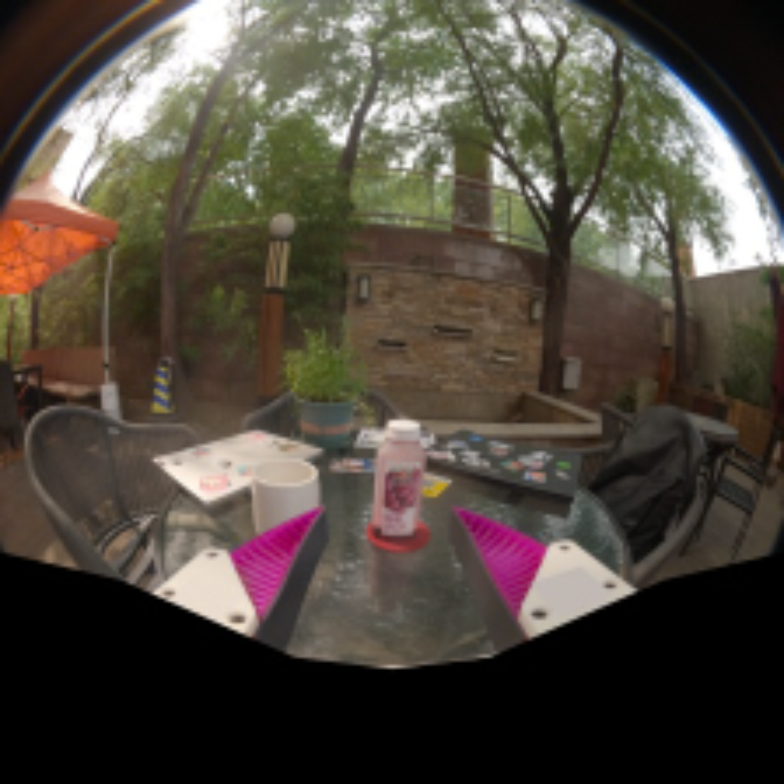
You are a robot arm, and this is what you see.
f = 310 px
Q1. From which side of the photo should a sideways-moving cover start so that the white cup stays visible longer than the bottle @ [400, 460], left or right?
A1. Right.

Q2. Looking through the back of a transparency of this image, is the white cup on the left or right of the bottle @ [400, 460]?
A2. Right.

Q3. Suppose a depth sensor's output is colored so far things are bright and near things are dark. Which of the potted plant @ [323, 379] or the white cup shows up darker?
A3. The white cup.

